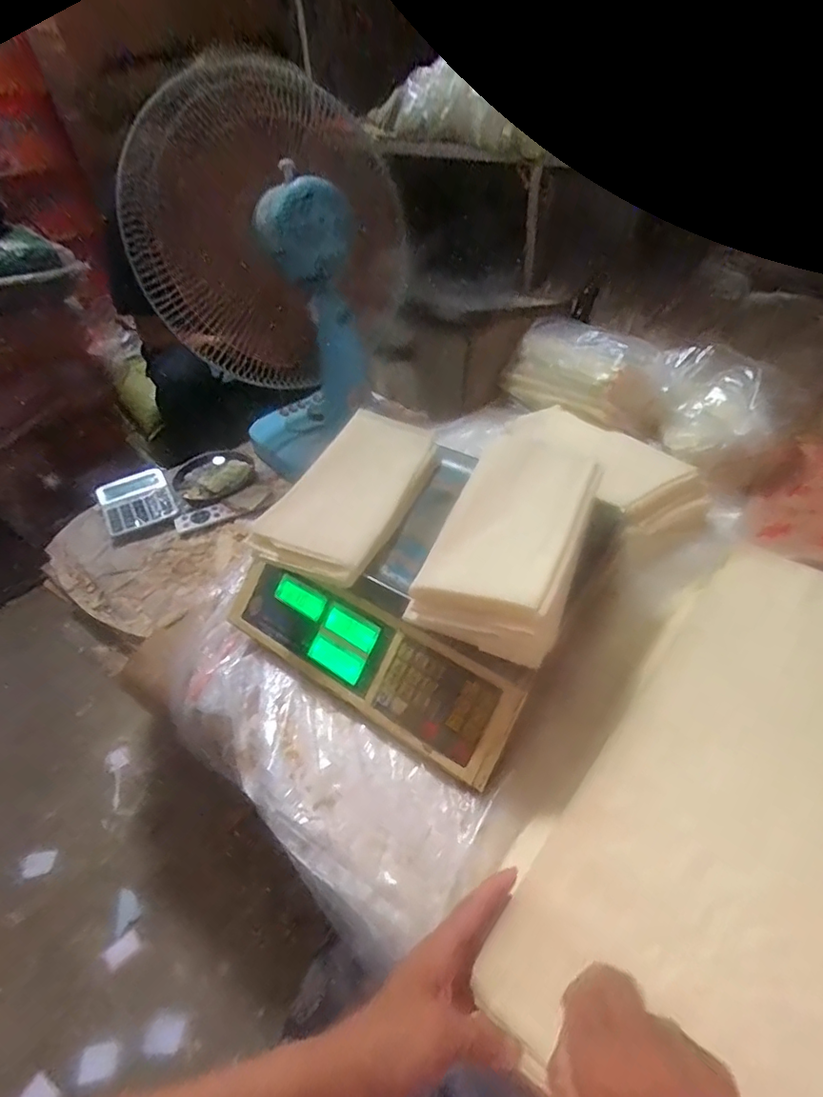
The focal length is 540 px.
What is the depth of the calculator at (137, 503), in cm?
85.0
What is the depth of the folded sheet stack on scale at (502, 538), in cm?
50.3
